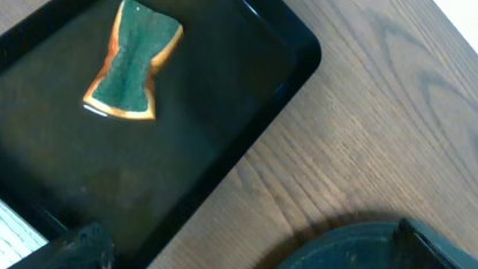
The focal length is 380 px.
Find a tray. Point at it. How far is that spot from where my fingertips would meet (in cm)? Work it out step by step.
Where the fingertips would meet: pixel (248, 237), depth ≈ 9.5 cm
Tray: pixel (81, 167), depth ≈ 29.4 cm
Ahead = object depth - fingertip depth = 29.4 - 9.5 = 19.9 cm
Right of the fingertips ≈ -13.4 cm
Down from the fingertips ≈ 1.6 cm
Straight-line distance = √(ahead² + right² + down²) = √(19.9² + (-13.4)² + 1.6²) = 24.0 cm
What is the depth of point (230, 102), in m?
0.351
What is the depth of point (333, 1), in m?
0.420
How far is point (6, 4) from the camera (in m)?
0.298
